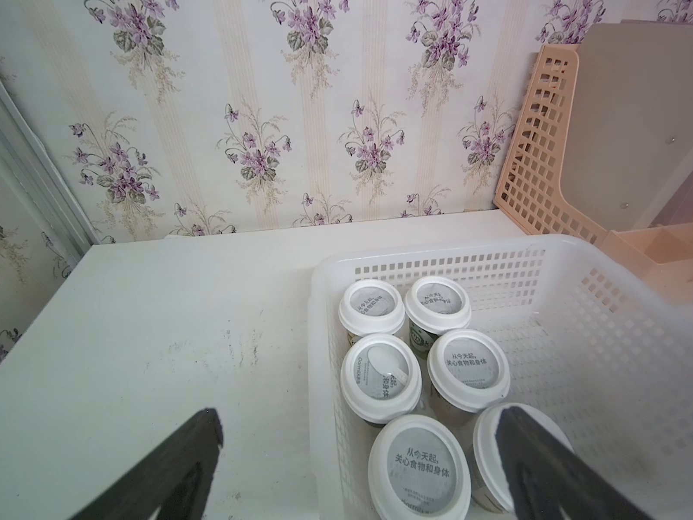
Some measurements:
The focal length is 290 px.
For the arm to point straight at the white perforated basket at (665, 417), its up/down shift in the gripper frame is 6.5 inches down.
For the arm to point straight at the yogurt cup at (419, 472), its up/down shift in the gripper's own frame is 5.2 inches down.
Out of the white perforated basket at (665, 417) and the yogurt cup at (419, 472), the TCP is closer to the yogurt cup.
